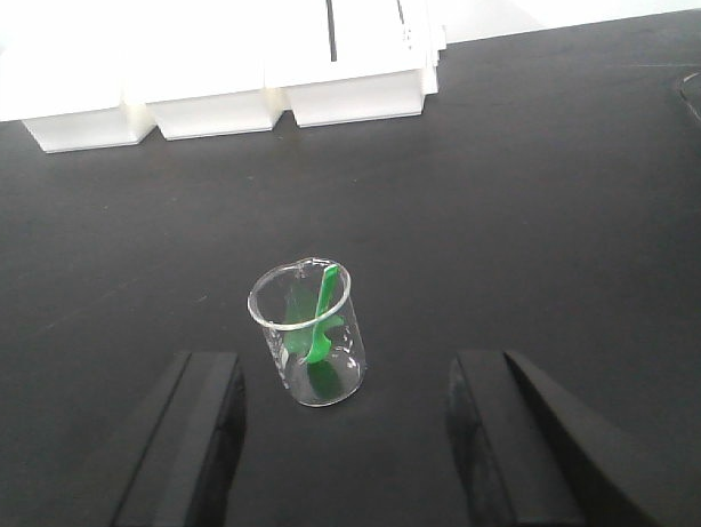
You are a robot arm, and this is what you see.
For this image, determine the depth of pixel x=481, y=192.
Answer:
41.6 centimetres
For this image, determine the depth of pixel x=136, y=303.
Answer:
39.3 centimetres
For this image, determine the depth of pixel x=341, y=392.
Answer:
28.1 centimetres
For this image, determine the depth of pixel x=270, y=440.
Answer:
27.9 centimetres
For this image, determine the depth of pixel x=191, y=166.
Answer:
55.3 centimetres
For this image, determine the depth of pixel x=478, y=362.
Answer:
10.8 centimetres
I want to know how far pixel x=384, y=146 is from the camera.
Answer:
50.3 centimetres
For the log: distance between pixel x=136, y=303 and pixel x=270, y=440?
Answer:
16.9 centimetres
